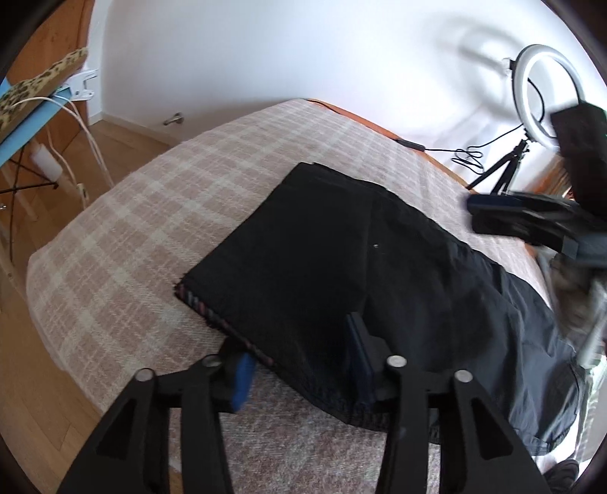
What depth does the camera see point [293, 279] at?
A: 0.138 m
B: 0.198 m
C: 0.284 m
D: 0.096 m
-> A
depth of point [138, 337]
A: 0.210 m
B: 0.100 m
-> B
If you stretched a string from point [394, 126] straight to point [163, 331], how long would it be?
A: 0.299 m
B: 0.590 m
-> B
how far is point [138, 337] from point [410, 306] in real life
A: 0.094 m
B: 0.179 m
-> B
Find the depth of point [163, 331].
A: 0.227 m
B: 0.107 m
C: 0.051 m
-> B
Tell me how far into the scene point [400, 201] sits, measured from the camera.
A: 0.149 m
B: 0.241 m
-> B
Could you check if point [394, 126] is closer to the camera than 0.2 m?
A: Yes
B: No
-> B
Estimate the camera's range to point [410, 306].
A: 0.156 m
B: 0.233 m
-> A
